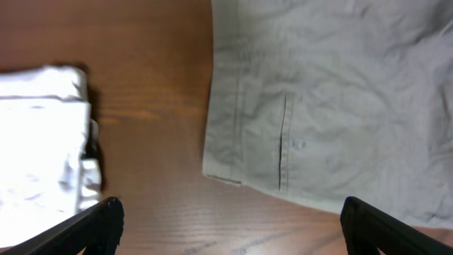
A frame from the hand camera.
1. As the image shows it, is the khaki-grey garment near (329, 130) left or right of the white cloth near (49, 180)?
right
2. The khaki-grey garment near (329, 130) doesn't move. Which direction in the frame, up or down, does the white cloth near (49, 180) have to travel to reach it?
up
